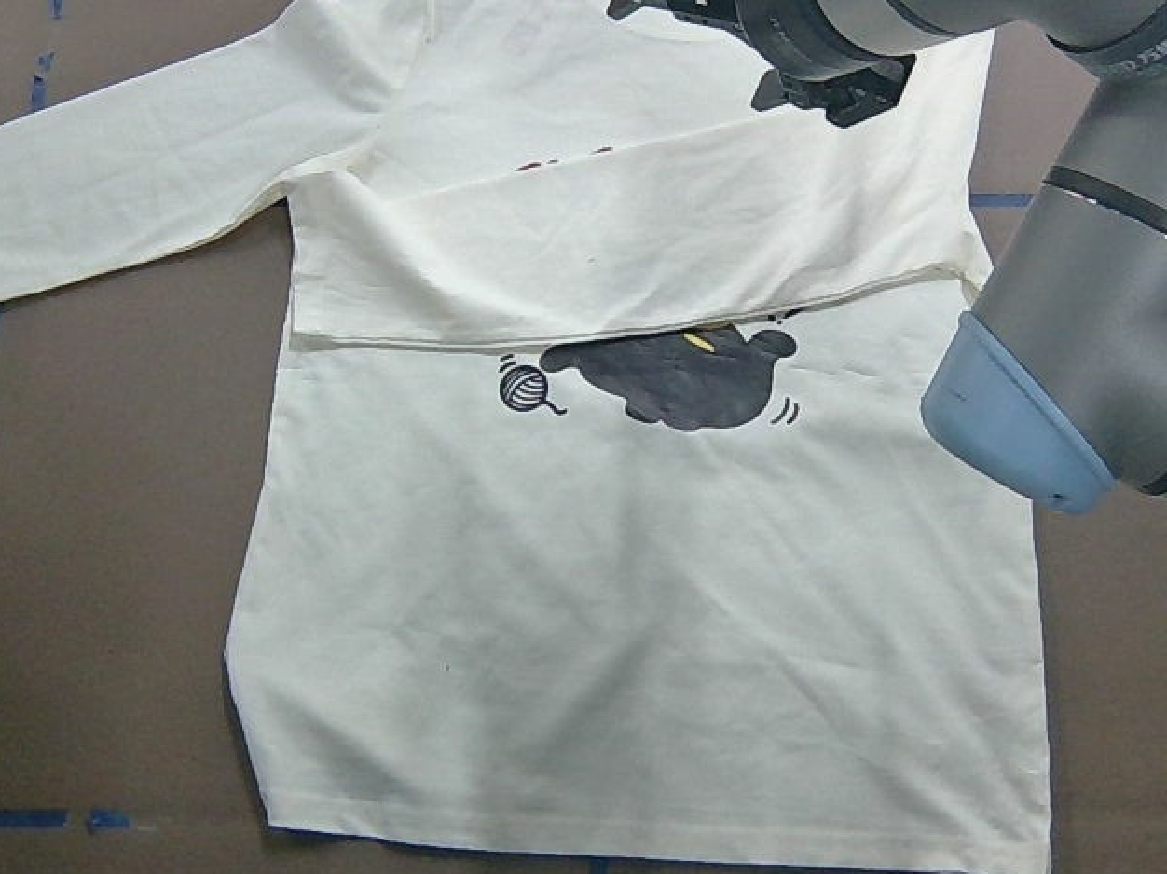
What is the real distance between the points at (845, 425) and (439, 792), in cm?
33.2
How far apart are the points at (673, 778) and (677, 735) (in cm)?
2.4
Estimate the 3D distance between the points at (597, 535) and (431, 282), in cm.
19.9
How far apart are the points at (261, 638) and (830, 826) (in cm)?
35.4
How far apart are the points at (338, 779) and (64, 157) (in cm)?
46.5
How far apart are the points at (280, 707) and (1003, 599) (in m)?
0.439
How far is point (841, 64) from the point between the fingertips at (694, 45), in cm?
15.3
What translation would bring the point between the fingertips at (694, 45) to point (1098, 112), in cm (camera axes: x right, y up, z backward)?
13.6, -7.4, 21.0
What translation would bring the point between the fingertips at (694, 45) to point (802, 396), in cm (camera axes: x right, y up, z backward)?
7.8, -18.7, -16.9
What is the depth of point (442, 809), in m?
0.748
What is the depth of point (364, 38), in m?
0.929
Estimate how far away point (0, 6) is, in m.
0.948
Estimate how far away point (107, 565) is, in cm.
80.3
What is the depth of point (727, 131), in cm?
91.1
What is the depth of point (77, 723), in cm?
77.0
